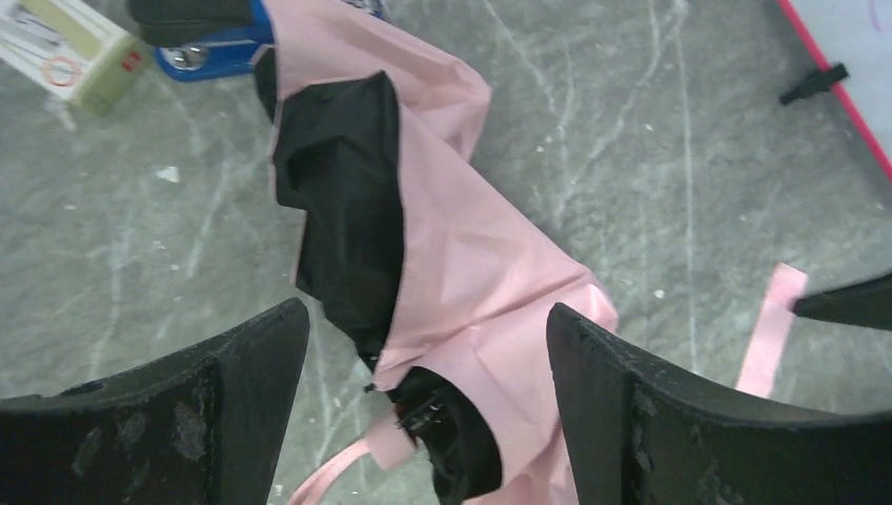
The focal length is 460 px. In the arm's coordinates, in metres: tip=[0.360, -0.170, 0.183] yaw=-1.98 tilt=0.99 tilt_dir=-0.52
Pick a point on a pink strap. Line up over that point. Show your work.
Pink strap: at (788, 279)
Going straight down, the gripper lands at: (411, 305)
Gap right in the image ≈ 0.319 m
Gap up in the image ≈ 0.019 m
Image right, in the arm's axes = (cos(yaw), sin(yaw)) = (cos(-1.98), sin(-1.98)) = (-0.398, -0.917)
Image up, in the arm's axes = (-sin(yaw), cos(yaw)) = (0.917, -0.398)
Move = gap right × image right + gap up × image up = 0.319 × (-0.398, -0.917) + 0.019 × (0.917, -0.398) = (-0.110, -0.300) m
New position = tip + move = (0.360, -0.170) + (-0.110, -0.300) = (0.250, -0.470) m
Length of the move = √((-0.110)² + (-0.300)²) = 0.320 m
Lined up before the move (within 0.02 m)? 0.320 ≥ 0.02, so no
